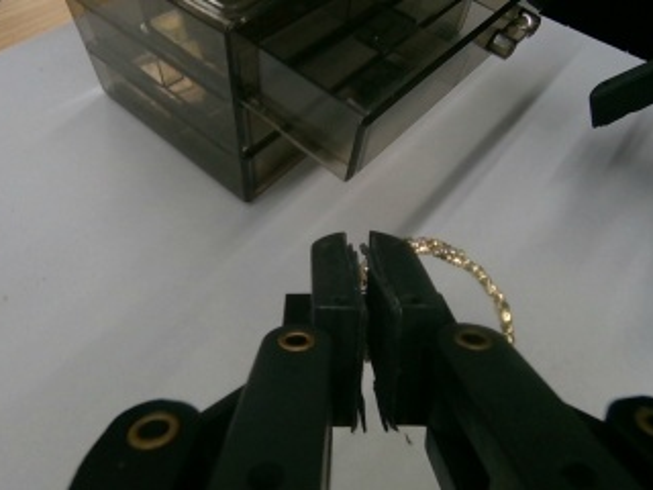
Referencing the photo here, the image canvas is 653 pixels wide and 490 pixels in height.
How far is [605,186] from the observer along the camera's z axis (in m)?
0.278

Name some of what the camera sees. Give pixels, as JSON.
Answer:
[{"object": "bracelet", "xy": [498, 299]}]

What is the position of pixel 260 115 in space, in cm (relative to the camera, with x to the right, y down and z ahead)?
(-2.8, -5.4, 18.4)

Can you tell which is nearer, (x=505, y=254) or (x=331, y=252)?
(x=331, y=252)

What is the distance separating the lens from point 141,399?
188 mm

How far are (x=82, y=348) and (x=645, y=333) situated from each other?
0.273 metres

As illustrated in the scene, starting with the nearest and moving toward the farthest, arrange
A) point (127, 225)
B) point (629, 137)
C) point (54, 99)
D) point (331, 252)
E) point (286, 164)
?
point (331, 252)
point (127, 225)
point (286, 164)
point (54, 99)
point (629, 137)

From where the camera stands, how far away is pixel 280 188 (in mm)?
256

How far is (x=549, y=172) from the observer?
0.921 ft

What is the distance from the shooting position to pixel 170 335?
0.667 feet

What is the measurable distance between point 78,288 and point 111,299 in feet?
0.057

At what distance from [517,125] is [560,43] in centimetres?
11.3

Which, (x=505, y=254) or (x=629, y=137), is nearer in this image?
(x=505, y=254)

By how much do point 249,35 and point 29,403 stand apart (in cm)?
17.7

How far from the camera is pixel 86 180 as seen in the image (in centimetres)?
24.5

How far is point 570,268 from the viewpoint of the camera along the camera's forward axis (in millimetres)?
244

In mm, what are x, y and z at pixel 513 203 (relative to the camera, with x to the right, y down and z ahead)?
(110, -25, 265)

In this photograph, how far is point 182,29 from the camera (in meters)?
0.174
